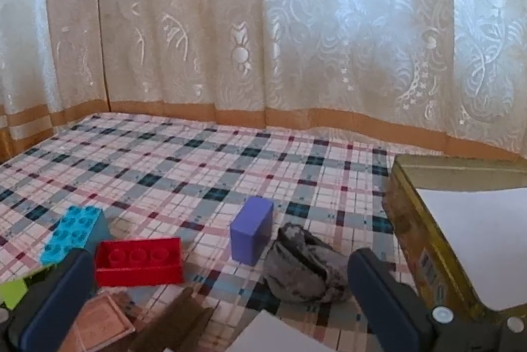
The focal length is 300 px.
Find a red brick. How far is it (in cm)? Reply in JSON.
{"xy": [138, 261], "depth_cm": 19.8}
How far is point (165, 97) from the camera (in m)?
0.510
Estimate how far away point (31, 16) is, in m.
0.487
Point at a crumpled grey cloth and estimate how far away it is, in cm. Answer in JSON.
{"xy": [302, 267], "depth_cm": 17.7}
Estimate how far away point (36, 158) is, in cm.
40.4
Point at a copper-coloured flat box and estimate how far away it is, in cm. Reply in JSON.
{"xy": [90, 341], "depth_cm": 14.3}
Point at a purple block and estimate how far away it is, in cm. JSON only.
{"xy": [250, 228], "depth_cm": 20.3}
